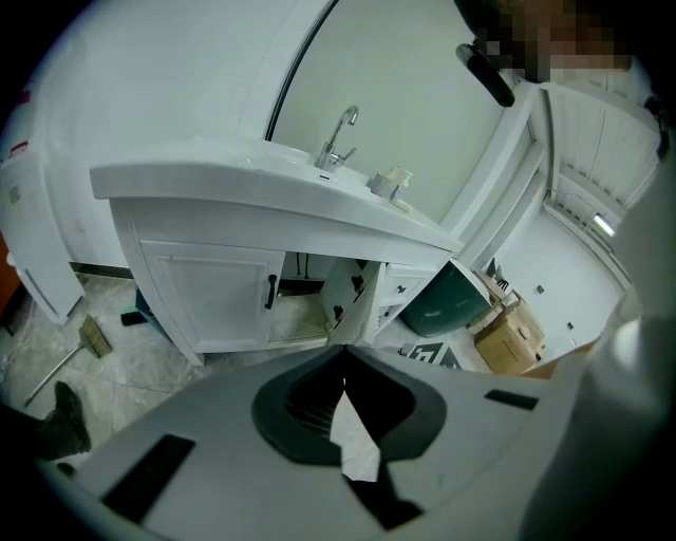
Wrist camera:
Question: Give me the depth of the green bin at 444,301.
Answer: 91.0 cm

Question: Could you work out the distance between the vanity at 265,196 and the green bin at 444,301?
Answer: 109.2 cm

Question: Estimate depth: the spot at 385,144.
Answer: 74.9 cm

